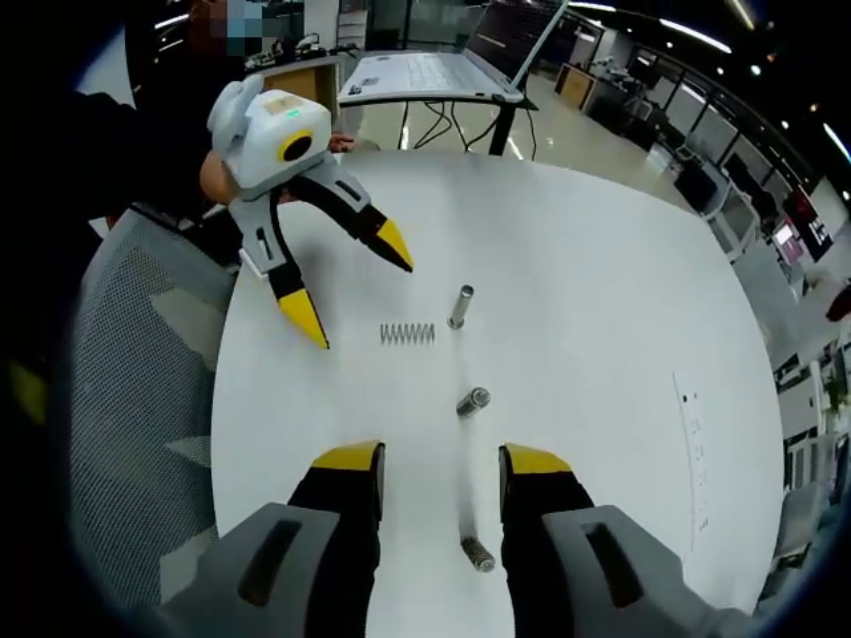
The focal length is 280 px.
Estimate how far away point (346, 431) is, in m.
0.23
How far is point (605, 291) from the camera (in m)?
0.34
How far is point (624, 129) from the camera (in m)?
2.86
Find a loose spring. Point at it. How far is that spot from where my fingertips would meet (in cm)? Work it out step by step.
Where the fingertips would meet: pixel (444, 454), depth ~ 12.5 cm
Loose spring: pixel (408, 334), depth ~ 27.7 cm
Ahead = object depth - fingertip depth = 27.7 - 12.5 = 15.2 cm
Right of the fingertips ~ -3.1 cm
Down from the fingertips ~ -5.3 cm
Straight-line distance = sqrt(ahead**2 + right**2 + down**2) = sqrt(15.2**2 + (-3.1)**2 + (-5.3)**2) = 16.4 cm
